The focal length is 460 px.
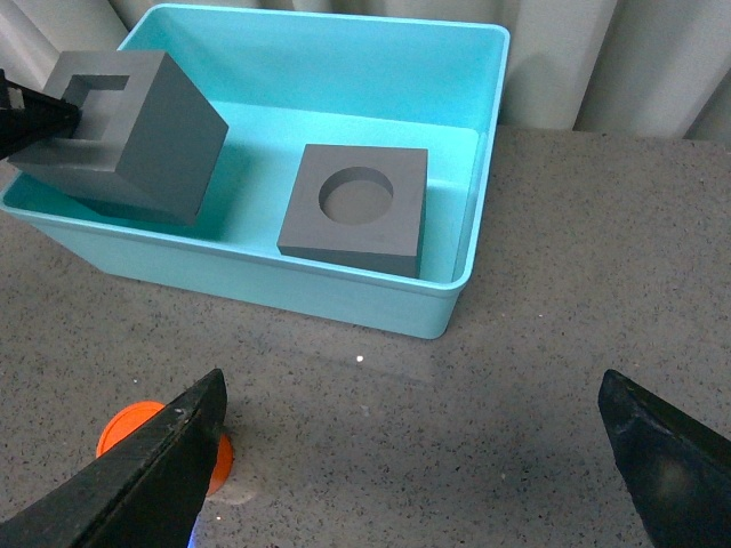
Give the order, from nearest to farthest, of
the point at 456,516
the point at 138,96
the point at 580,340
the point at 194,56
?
the point at 456,516 < the point at 138,96 < the point at 580,340 < the point at 194,56

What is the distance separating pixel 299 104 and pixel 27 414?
0.358 m

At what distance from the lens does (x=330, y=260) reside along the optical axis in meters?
0.296

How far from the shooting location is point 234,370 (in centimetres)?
33.7

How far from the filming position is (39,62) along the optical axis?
489 mm

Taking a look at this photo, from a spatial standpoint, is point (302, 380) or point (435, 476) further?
point (302, 380)

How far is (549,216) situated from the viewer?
0.382m

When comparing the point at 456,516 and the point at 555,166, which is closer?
the point at 456,516

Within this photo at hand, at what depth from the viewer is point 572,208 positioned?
1.261ft

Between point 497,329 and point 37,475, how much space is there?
0.341 m

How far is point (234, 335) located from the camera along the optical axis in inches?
13.84

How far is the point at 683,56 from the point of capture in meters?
0.362

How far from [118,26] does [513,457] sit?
51.8 centimetres

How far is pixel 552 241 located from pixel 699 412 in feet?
0.509

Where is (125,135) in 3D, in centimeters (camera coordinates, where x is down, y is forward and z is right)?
(-9.2, 28.8, -15.4)

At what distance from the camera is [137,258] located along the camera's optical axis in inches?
12.92

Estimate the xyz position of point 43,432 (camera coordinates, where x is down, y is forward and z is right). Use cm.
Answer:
(11.1, 32.7, -23.4)

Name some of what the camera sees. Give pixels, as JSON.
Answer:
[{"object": "cylinder", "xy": [129, 420]}]
